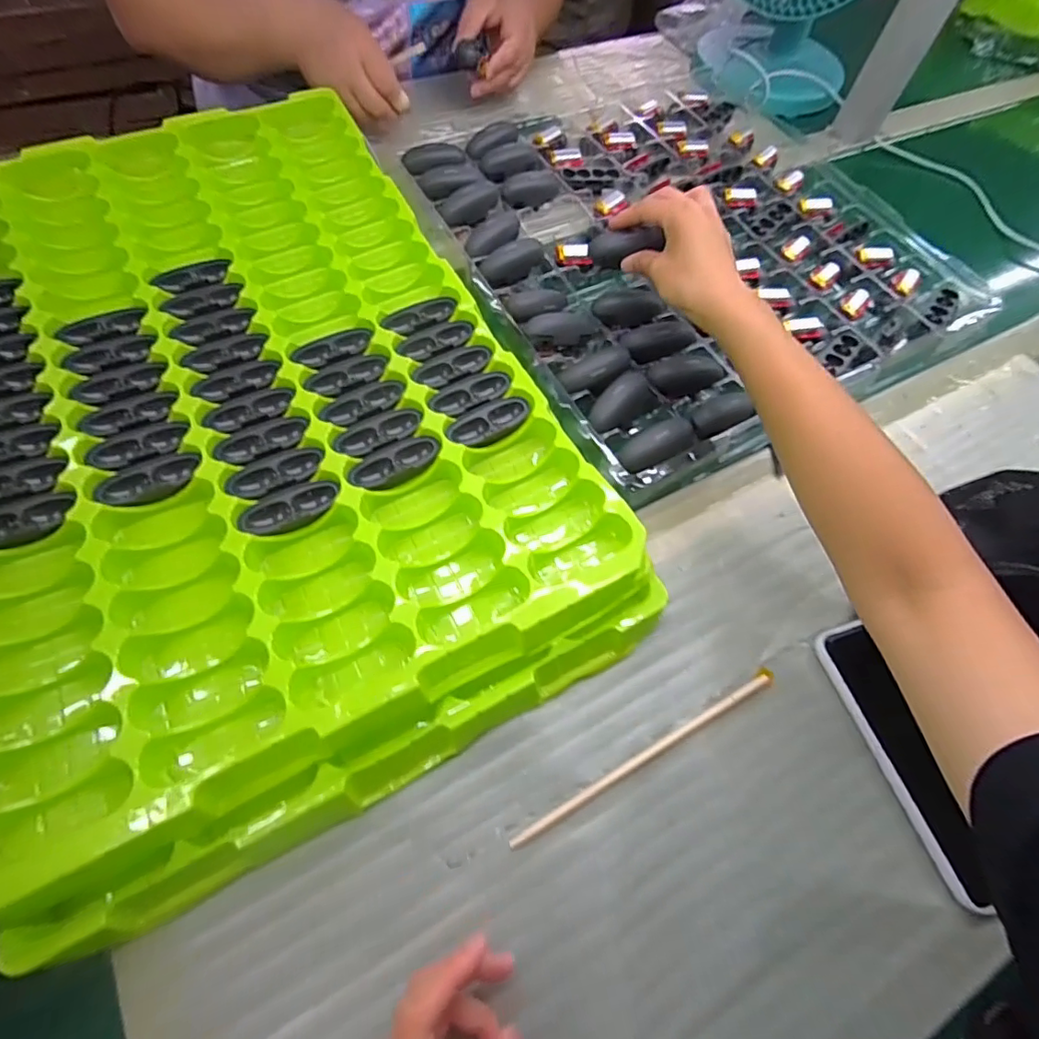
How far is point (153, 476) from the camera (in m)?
0.356
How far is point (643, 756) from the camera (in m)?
0.327
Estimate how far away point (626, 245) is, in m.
0.434
